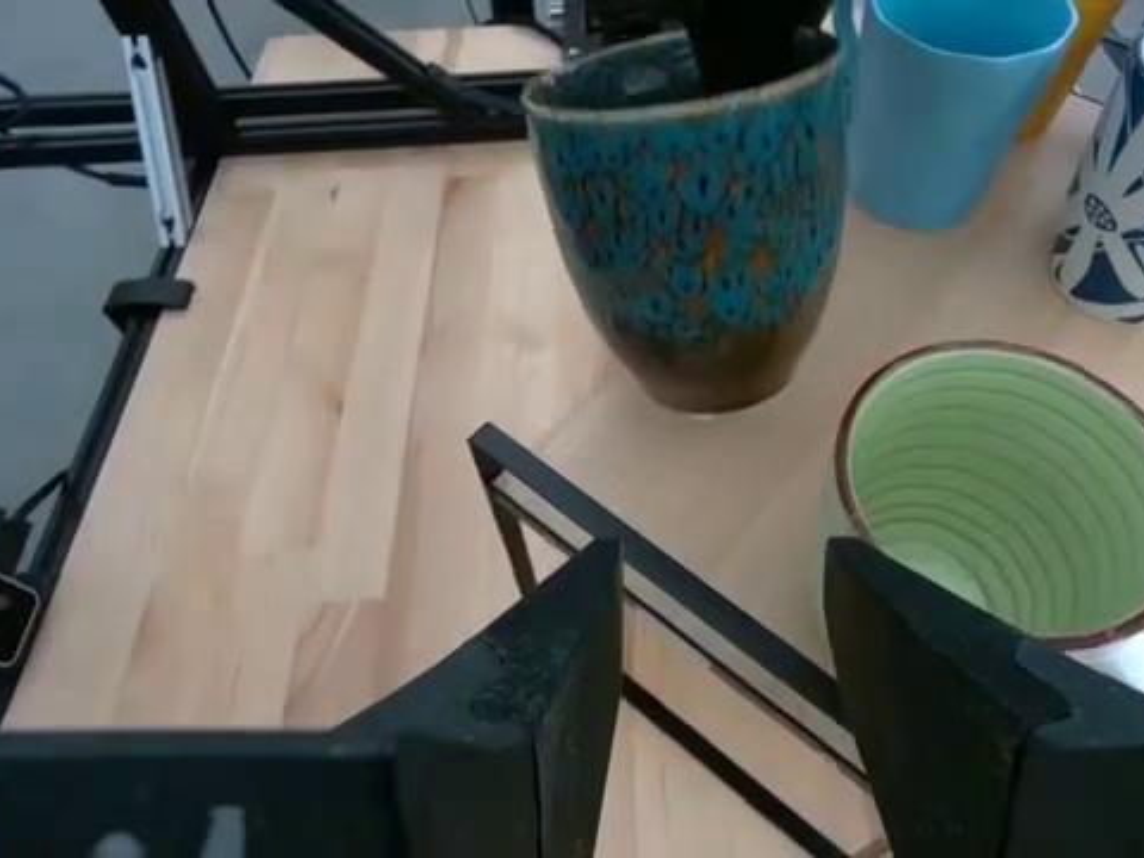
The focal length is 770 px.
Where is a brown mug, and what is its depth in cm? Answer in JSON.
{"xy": [689, 215], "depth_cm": 20.8}
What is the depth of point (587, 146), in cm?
20.1
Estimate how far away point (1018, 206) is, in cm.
40.0
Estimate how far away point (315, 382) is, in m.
0.527
